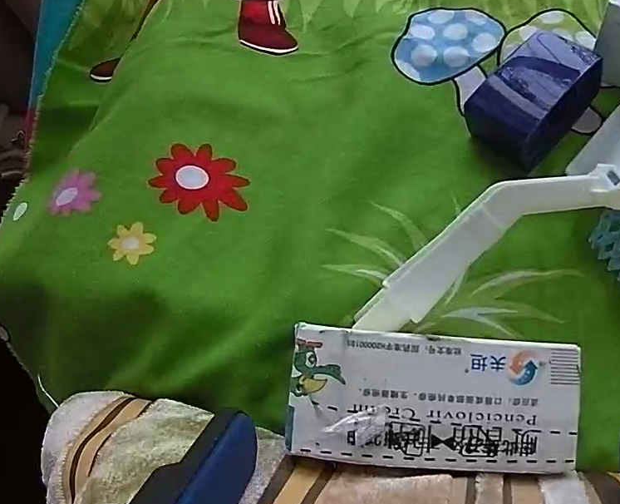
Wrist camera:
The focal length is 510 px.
Input: So how far away from us is the navy box seen at (532, 97) in this picture?
(1) 595 millimetres (2) 302 millimetres (3) 153 millimetres
Output: (3)
Input: Can you tell how far the flat cream box seen at (435, 406) is from the camera?
(1) 165 millimetres (2) 55 millimetres (3) 114 millimetres (4) 79 millimetres
Output: (3)
Input: Find how much deeper the point at (143, 27) is than the green cartoon sheet seen at (278, 163) in this image.
(1) 35 millimetres (2) 57 millimetres
Output: (1)
Input: Could you check which is nearer to the camera, the point at (204, 106) or the point at (560, 465)?
(1) the point at (560, 465) (2) the point at (204, 106)
Output: (1)
